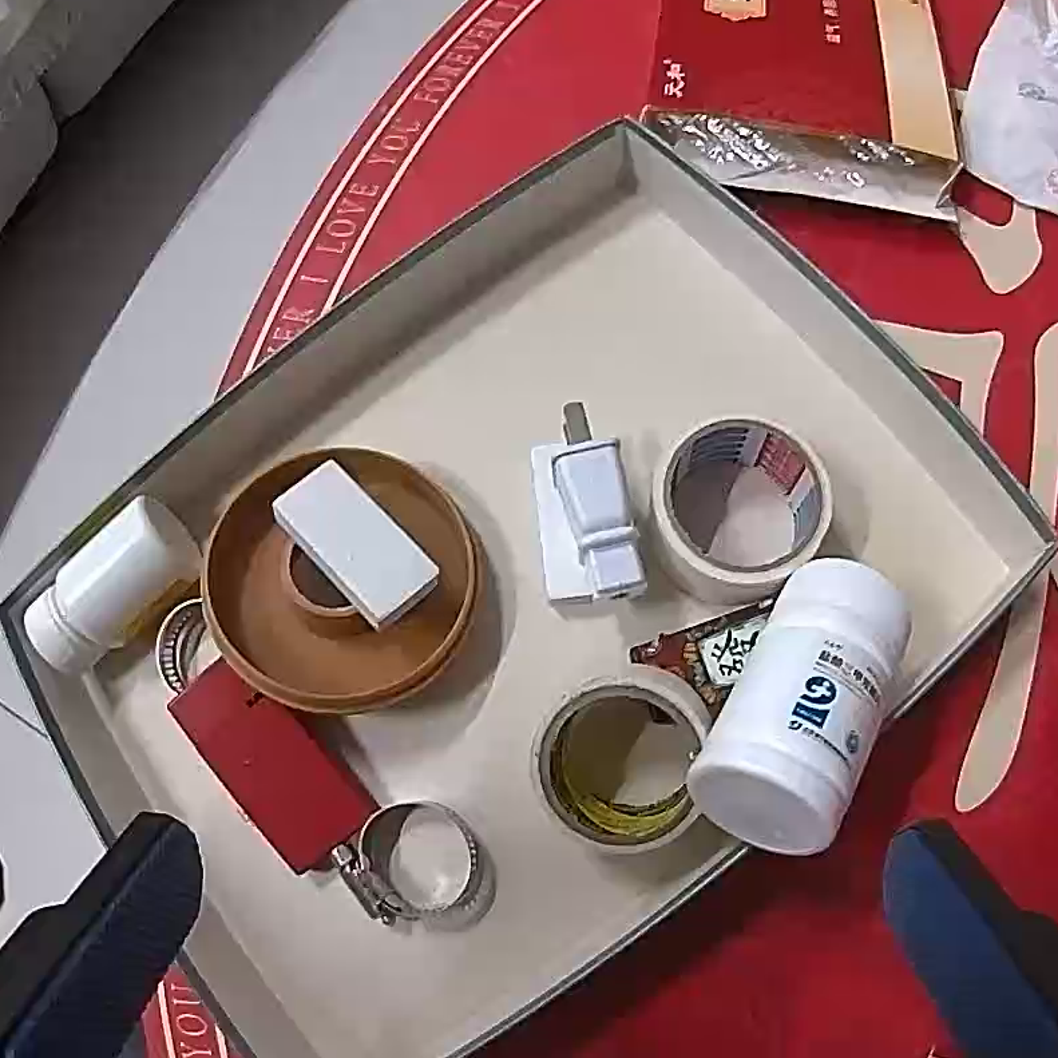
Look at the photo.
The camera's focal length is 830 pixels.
1. If a scanner moves across this frame right to left, which of the white block @ (357,541) or the white plug gets scanned earlier?
The white plug
2. To slide the tape roll until it touches the red card @ (277,768), which way, right or left, must the tape roll be pushed as seen in the image?
Left
3. Measured horizontally, which is nearer the left border of the photo: the large white bottle @ (812,728) or the tape roll?
The tape roll
4. With sorted(objs, key=lambda o: -o.x), would the large white bottle @ (812,728) appear after or before a detection at the image's centre column?
Before
5. If the white plug is struck on the side facing toward the metal clamp, which way does it get knocked from the camera's view, left or right?
Right
